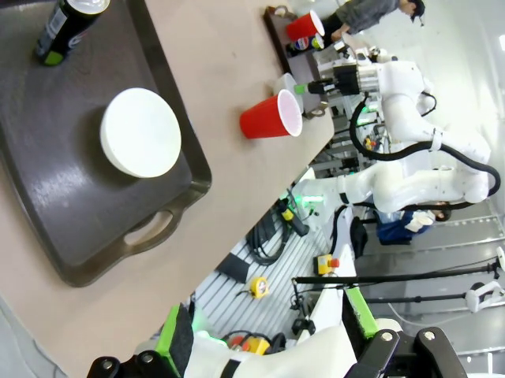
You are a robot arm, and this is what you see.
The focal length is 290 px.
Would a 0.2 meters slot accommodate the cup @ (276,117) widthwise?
yes
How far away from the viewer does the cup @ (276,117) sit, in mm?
about 535 millimeters
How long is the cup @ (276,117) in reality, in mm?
about 127 millimeters
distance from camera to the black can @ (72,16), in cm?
about 19 centimeters
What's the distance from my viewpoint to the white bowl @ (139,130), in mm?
about 320 millimeters
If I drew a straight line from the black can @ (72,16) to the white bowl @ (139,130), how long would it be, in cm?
about 16 centimeters
